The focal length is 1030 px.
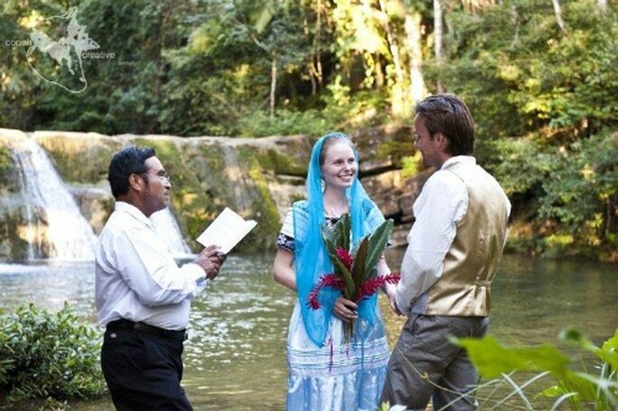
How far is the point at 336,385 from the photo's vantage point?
14.0 feet

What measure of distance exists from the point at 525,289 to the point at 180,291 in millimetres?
10371

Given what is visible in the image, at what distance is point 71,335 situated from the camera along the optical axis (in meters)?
6.05

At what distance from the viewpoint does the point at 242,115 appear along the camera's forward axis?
28234 millimetres

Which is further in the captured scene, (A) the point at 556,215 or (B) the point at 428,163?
(A) the point at 556,215

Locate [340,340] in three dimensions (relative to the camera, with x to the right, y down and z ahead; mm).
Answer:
(131, 560, 4262)

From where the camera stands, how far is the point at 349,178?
4348 millimetres

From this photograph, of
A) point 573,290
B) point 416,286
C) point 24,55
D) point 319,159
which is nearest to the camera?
point 416,286

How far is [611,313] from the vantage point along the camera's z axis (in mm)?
11219

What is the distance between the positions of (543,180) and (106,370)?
15824mm

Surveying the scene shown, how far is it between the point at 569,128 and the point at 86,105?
16659 millimetres

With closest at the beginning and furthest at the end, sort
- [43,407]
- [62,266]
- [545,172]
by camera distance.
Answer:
[43,407] → [62,266] → [545,172]

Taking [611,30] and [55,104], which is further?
[55,104]

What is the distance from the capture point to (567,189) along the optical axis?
17.6 meters

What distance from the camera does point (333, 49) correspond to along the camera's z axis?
27266 millimetres

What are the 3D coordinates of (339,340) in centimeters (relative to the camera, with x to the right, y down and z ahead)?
(13, 56, 426)

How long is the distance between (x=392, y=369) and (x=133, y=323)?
97 cm

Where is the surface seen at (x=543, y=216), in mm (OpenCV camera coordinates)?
(4460, 214, 19516)

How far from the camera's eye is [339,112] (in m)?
26.3

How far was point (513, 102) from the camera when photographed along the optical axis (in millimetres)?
19828

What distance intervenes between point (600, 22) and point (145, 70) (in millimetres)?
14912

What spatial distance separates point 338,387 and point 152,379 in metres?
0.87

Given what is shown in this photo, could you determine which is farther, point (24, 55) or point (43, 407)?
point (24, 55)
